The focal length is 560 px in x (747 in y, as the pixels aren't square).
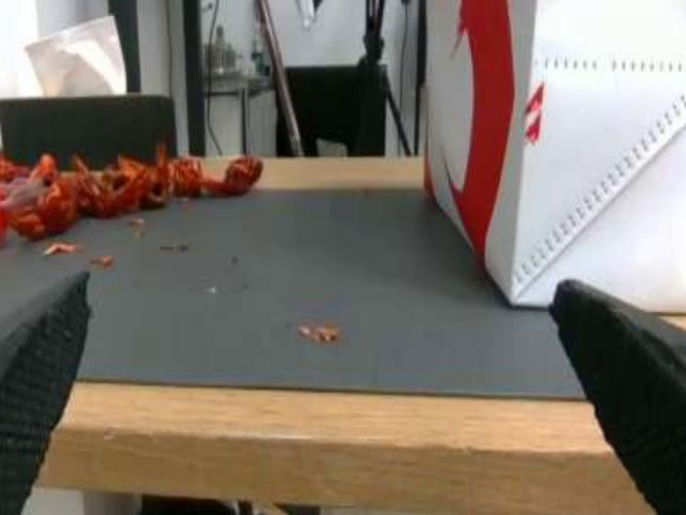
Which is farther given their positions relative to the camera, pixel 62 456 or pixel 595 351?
pixel 62 456

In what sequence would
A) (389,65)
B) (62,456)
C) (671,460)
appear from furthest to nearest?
(389,65) > (62,456) > (671,460)

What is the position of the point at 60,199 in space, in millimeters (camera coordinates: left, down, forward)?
(239, -37, 446)

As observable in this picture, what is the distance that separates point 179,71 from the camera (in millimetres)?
1446

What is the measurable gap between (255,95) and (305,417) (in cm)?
204.0

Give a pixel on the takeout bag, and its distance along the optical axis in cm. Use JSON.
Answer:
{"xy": [641, 80], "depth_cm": 29.6}

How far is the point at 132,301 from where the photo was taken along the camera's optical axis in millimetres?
313

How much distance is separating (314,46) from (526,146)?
2.545 metres

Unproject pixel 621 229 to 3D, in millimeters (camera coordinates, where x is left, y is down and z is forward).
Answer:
(-140, -11, 305)

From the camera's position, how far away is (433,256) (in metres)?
0.395

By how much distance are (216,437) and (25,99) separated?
0.679 meters

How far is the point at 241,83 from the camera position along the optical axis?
1.867 m

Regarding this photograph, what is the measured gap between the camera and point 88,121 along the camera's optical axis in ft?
2.406

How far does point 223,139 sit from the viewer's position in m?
1.849

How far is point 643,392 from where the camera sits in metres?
0.100

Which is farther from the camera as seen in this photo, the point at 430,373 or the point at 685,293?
the point at 685,293

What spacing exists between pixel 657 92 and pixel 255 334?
21.8 cm

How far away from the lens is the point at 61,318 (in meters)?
0.096
